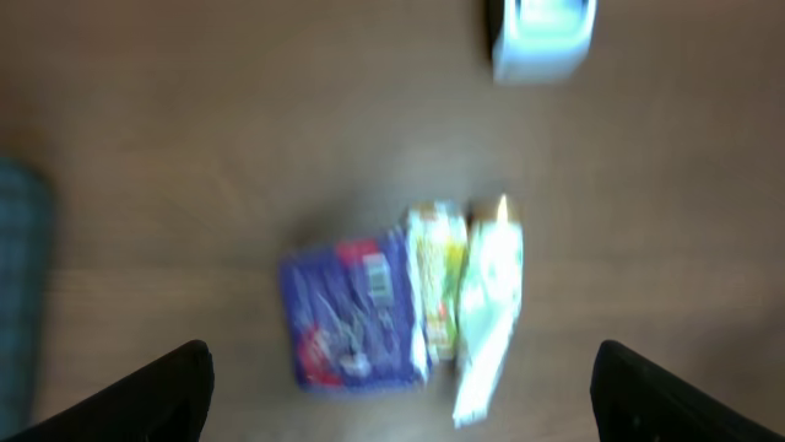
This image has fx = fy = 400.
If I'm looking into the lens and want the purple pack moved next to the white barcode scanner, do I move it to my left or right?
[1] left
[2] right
[1] left
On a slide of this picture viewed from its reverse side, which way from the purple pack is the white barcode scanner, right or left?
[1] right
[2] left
[2] left
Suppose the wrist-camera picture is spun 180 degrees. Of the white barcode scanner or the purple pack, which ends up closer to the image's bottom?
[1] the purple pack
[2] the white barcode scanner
[2] the white barcode scanner
